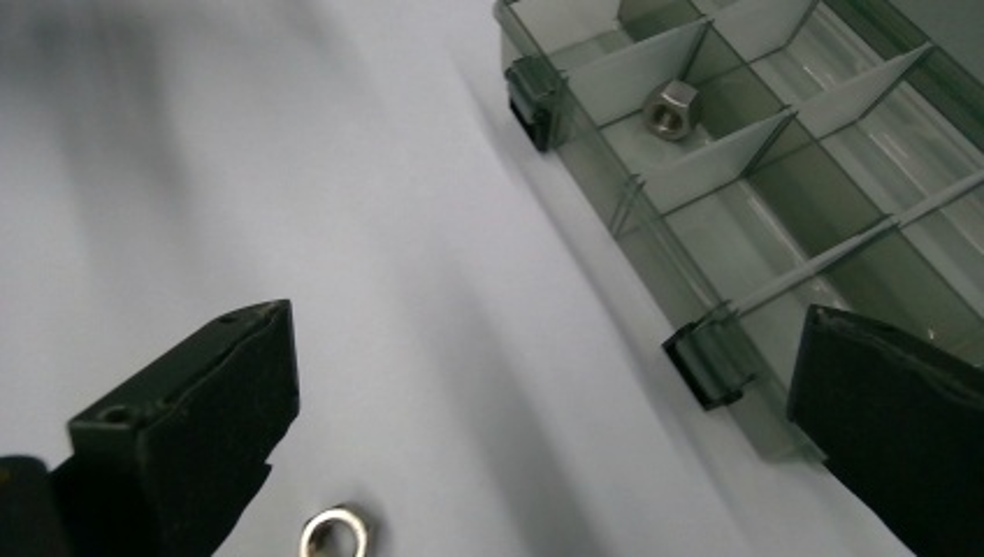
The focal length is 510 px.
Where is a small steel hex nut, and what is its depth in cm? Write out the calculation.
Position in the image: (671, 110)
Edges: (655, 92), (691, 128)
Size in pixels = √((691 − 655)² + (128 − 92)²) = 51 px
Actual size ≈ 2.0 cm
Depth = focal length × actual size / size in pixels = 510 × 2.0 / 51 = 20.0 cm
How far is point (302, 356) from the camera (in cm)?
18.3
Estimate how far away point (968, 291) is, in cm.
18.7
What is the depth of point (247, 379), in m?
0.073
